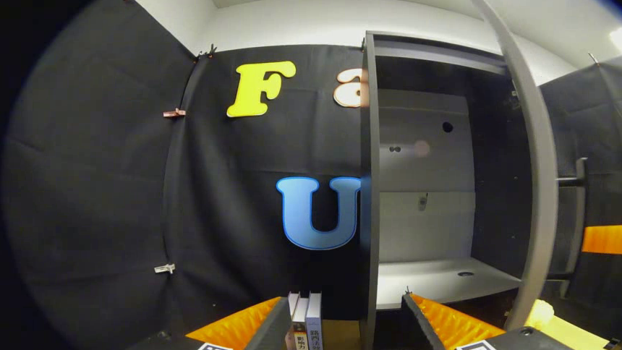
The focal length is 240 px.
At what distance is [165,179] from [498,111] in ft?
3.819

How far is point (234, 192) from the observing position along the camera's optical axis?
852 millimetres

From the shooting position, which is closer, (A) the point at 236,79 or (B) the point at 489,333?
(B) the point at 489,333

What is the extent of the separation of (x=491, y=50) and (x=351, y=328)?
1.098 meters

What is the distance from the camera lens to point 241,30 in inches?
39.01

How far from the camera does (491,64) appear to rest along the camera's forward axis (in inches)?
14.65

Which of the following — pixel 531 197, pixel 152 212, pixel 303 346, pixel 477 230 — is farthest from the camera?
pixel 152 212

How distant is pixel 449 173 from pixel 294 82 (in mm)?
723

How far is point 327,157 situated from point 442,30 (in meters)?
1.083

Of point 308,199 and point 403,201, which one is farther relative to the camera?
point 308,199

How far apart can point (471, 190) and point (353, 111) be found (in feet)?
1.802

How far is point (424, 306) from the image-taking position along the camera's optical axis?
0.372 ft

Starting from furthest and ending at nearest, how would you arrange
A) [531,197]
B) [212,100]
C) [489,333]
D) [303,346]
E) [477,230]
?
[212,100] → [477,230] → [303,346] → [531,197] → [489,333]

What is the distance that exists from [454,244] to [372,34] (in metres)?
0.700

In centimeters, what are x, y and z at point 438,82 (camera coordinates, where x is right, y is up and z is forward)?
(34.2, 30.4, 52.5)

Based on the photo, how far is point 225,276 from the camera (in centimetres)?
81.5

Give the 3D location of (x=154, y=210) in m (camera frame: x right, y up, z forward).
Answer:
(-0.616, -0.141, 0.741)

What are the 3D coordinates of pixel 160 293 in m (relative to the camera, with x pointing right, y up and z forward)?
(-0.626, -0.509, 0.660)

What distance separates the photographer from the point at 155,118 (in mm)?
745

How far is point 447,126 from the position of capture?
623 mm

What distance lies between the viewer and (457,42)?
1.247ft

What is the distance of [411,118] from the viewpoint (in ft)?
2.102

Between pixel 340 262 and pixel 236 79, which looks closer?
pixel 340 262
